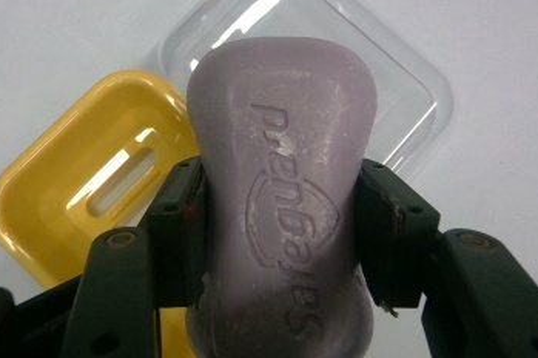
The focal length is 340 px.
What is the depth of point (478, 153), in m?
0.174
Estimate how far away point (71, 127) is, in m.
0.135
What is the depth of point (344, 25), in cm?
17.9
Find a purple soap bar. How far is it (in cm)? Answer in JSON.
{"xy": [281, 91], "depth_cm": 7.3}
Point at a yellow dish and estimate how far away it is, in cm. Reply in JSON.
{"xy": [77, 187], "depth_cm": 15.8}
